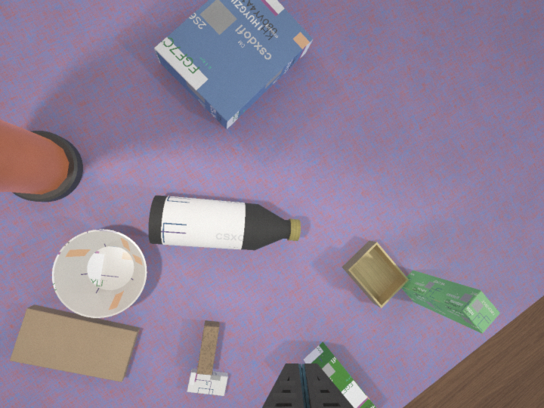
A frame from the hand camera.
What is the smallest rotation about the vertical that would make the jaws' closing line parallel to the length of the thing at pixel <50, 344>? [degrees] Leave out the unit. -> 16
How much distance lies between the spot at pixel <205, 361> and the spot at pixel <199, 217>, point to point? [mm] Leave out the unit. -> 196
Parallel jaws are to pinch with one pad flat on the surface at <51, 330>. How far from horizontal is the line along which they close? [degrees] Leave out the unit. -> 90
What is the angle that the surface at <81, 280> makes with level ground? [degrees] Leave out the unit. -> 59
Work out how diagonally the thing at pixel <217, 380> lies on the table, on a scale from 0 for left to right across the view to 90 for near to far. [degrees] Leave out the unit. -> 12
